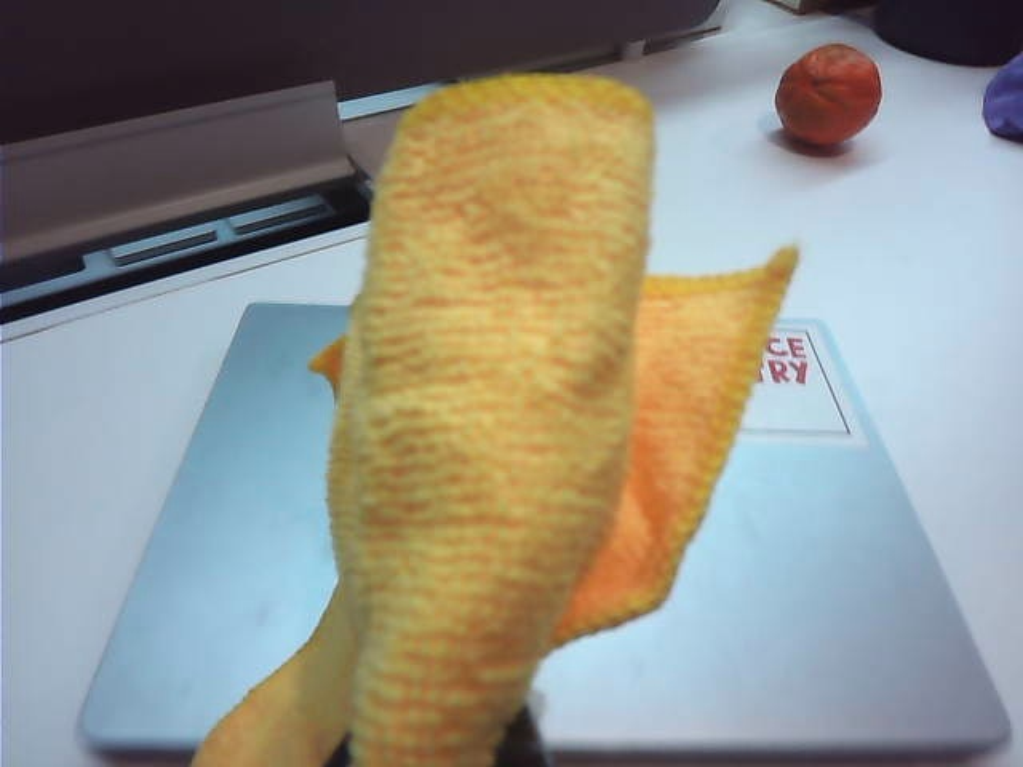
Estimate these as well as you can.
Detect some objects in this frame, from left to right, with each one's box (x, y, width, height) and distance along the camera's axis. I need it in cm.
black monitor: [0, 0, 718, 144]; 45.0 cm
silver laptop: [82, 304, 927, 453]; 28.3 cm
orange fruit: [775, 43, 107, 104]; 55.5 cm

